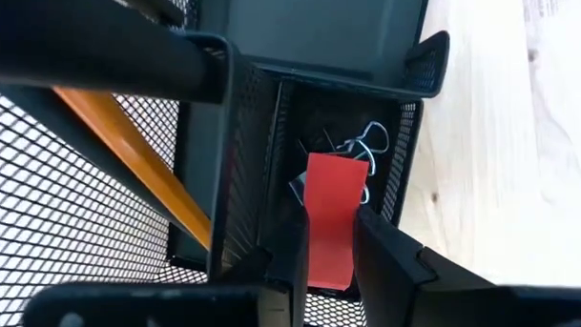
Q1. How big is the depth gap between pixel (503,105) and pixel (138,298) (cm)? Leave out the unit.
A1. 11.3

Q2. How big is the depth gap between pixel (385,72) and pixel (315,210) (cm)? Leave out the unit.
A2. 5.1

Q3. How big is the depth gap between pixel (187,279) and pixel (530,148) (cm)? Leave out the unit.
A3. 2.4

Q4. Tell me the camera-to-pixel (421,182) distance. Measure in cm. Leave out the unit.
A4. 15.6

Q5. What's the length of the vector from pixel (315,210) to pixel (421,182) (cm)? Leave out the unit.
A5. 8.2

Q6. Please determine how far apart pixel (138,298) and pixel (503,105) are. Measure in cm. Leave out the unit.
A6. 17.0

